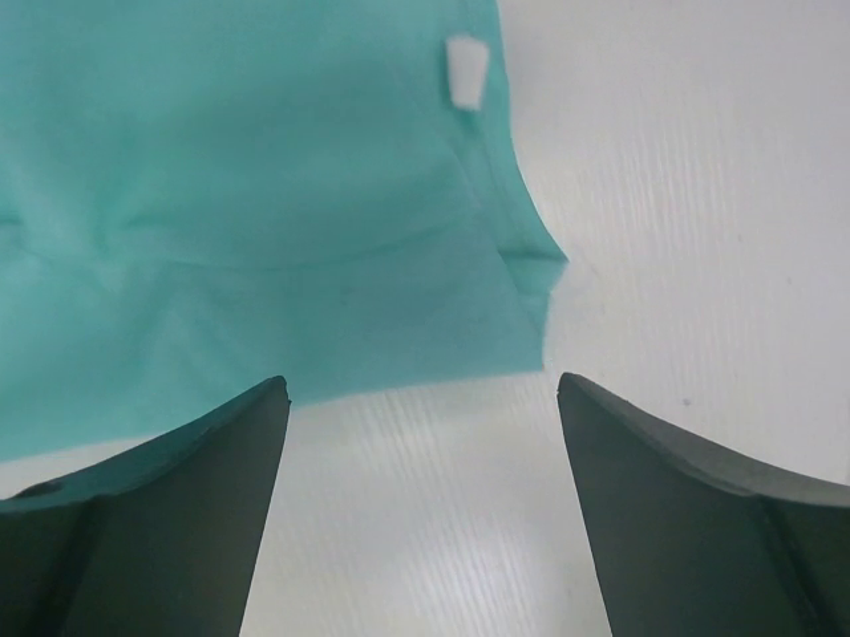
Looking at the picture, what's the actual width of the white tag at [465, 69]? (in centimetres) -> Around 1.6 centimetres across.
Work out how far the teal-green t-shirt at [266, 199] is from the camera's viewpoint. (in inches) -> Somewhere near 8.7 inches.
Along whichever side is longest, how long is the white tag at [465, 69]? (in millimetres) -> Maybe 30 millimetres.
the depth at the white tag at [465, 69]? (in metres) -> I'd say 0.215 metres.
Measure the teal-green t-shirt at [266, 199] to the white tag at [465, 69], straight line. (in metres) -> About 0.100 metres apart.
